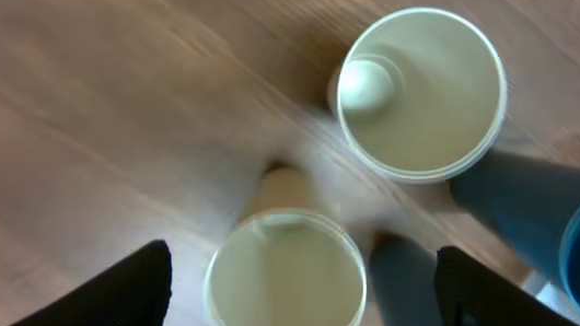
### Relative to the gripper, how far over to the left or right is the blue cup near 571,214 in cm? Tell me briefly.
My estimate is 15.9cm to the right.

### What's the camera depth reading for the blue cup near 571,214 in cm? Tell me briefly.
Looks like 21.1cm.

